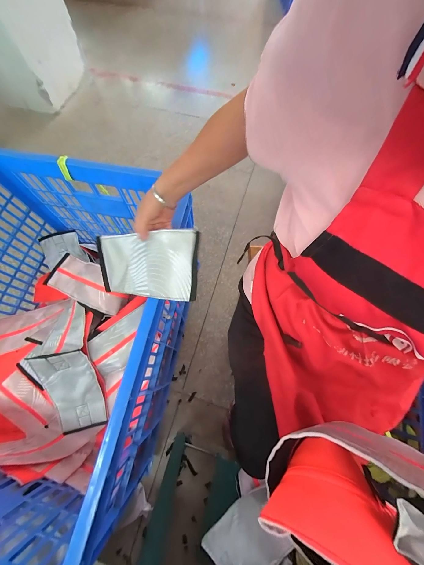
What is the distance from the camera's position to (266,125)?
0.776ft

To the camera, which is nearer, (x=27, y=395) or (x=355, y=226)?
(x=355, y=226)

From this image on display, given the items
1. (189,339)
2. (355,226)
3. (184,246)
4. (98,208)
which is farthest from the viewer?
(189,339)

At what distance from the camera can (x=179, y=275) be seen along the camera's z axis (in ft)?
1.36

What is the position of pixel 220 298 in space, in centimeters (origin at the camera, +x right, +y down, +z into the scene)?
(4.0, 7.4, 101.5)

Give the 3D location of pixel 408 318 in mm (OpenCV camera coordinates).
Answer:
(170, 31, 191)

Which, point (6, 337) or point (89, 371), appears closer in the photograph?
point (89, 371)

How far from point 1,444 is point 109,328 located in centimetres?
44.1

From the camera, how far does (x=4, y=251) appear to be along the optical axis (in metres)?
0.71

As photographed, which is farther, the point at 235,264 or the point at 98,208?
the point at 235,264

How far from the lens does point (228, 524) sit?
51.8cm

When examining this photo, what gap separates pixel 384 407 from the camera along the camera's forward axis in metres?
0.41

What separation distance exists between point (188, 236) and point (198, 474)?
0.84 m

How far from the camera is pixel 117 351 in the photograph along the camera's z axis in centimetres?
64.8

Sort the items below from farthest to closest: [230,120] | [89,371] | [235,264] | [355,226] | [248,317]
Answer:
[235,264] > [89,371] > [248,317] > [230,120] > [355,226]

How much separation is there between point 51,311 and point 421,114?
39.89 inches

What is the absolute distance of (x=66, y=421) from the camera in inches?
25.20

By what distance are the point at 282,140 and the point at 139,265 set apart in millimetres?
349

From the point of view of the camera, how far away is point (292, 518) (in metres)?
0.25

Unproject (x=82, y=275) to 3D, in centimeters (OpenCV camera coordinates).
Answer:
(-43.3, -2.4, 73.9)

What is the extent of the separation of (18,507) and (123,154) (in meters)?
1.38

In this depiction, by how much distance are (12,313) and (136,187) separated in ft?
2.04

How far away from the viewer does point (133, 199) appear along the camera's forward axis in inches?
25.59
